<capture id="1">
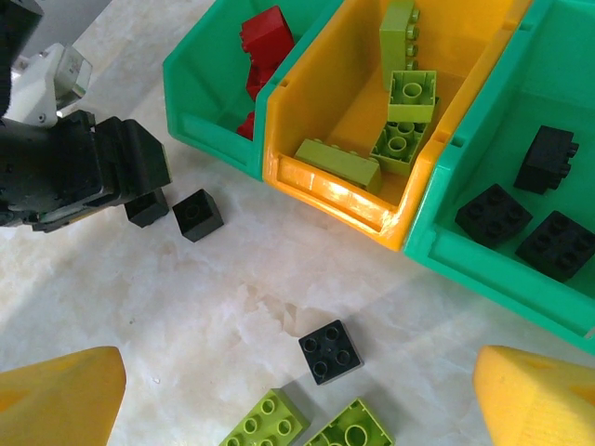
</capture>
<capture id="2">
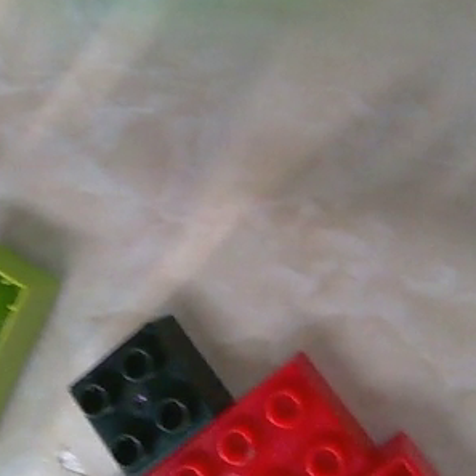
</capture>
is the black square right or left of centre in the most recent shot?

Left.

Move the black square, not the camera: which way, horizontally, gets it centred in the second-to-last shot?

Right.

